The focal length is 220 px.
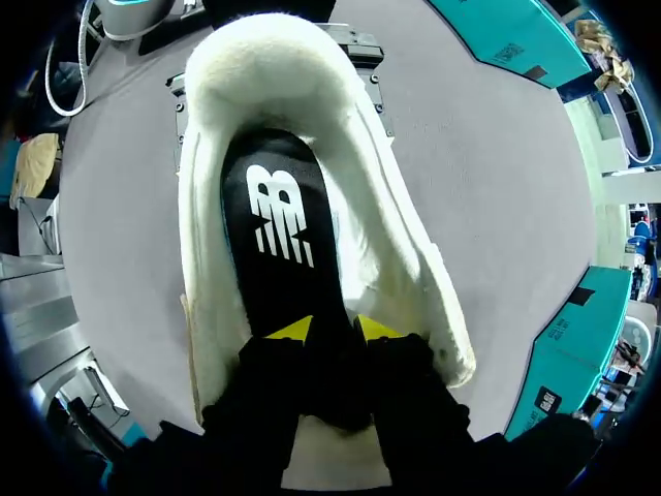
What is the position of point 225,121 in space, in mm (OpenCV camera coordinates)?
(-42, -45, 68)

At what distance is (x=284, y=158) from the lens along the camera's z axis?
102 millimetres

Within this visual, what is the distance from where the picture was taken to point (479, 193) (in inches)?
6.71

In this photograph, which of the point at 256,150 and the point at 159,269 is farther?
the point at 159,269

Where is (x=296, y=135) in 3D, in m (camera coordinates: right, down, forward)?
(-0.019, -0.051, 0.101)

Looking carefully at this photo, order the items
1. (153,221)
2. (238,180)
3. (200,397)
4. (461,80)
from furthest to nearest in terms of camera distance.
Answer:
(461,80)
(153,221)
(238,180)
(200,397)

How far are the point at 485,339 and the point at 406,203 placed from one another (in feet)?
0.71

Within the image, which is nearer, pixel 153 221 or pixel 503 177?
pixel 153 221

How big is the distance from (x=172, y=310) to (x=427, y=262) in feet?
0.63

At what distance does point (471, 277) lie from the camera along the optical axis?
17.2 cm

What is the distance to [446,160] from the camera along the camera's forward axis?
6.50 inches

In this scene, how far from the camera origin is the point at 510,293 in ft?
0.59

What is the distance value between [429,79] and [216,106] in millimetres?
205

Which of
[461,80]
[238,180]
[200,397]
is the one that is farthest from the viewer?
[461,80]

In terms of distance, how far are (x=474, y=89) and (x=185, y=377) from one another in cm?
43.2

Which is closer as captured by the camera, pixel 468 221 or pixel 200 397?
pixel 200 397

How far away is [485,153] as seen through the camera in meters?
0.17

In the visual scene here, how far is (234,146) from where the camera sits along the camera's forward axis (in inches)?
3.61

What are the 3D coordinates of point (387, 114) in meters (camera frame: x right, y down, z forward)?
(0.044, -0.103, 0.158)

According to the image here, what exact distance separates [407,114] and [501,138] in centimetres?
12.5

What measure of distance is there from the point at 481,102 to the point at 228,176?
26.0cm

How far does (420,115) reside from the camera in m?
0.16

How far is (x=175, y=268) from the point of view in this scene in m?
0.14
